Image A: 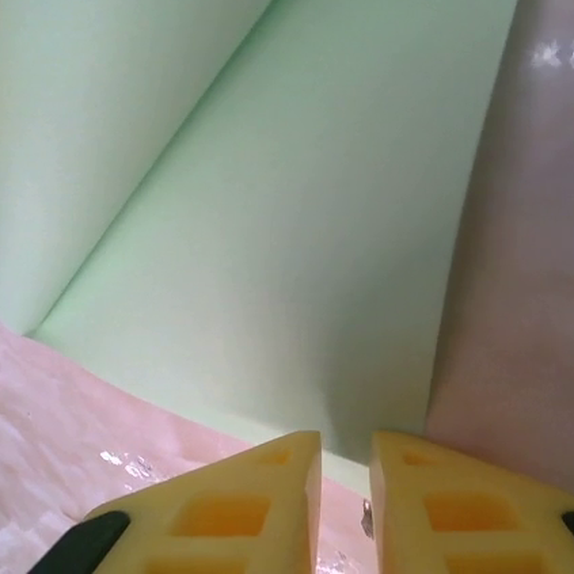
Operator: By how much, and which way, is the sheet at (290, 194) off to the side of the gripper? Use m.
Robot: left by 0.009
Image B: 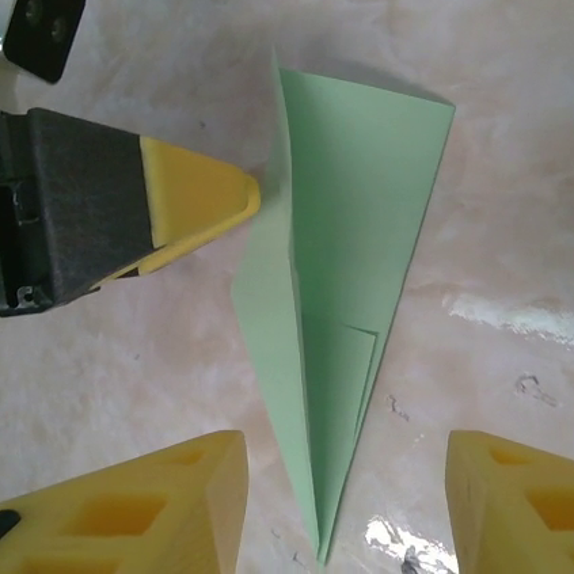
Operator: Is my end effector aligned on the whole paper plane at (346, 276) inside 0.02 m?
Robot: no
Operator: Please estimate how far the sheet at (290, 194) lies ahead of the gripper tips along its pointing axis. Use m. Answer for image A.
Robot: 0.008
